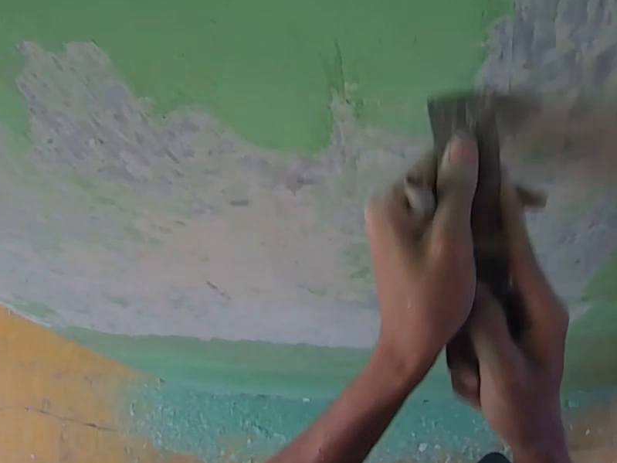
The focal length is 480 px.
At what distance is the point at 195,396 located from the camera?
1623 millimetres

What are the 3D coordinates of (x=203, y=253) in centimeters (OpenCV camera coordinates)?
(-10.6, 2.3, 47.6)

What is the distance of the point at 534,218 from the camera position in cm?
35.7

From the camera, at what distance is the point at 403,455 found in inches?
54.89

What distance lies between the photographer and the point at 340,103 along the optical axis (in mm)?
261

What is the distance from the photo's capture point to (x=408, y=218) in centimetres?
25.0

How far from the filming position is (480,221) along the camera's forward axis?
267 mm

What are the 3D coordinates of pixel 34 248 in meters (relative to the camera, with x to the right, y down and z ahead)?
(-0.345, 0.025, 0.526)

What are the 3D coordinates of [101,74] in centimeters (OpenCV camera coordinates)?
(-12.3, -9.0, 25.0)

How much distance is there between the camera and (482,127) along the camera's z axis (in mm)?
245

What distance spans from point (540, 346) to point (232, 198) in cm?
24.7

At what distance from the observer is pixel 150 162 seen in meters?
0.330

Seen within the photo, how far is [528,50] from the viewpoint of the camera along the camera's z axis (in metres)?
0.207
